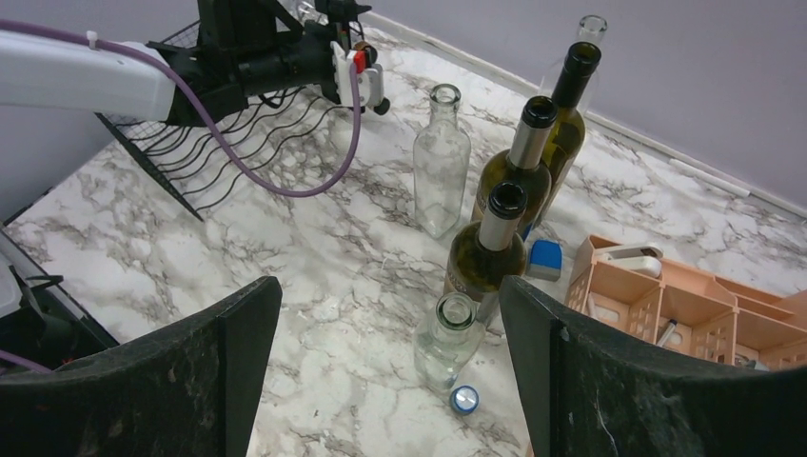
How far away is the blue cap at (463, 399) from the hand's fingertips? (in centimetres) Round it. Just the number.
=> 35
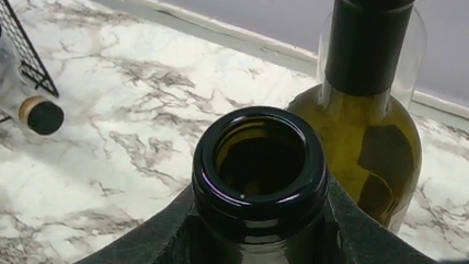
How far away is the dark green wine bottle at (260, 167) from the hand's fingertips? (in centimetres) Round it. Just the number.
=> 3
